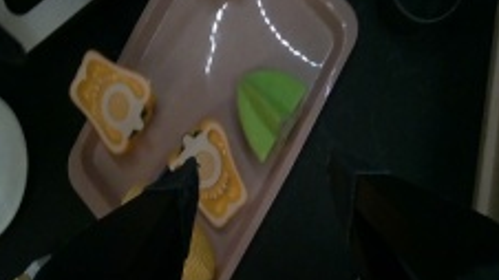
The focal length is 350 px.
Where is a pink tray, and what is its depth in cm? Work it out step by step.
Pixel: (195, 40)
Edge pixels: (119, 57), (299, 151)
Apparent size = √((299 − 119)² + (151 − 57)²) = 203 px
True size ≈ 15.1 cm
Distance from the camera = focal length × true size / apparent size = 350 × 15.1 / 203 = 26.0 cm
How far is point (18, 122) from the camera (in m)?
0.288
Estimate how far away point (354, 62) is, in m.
0.274
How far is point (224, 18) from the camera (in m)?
0.280
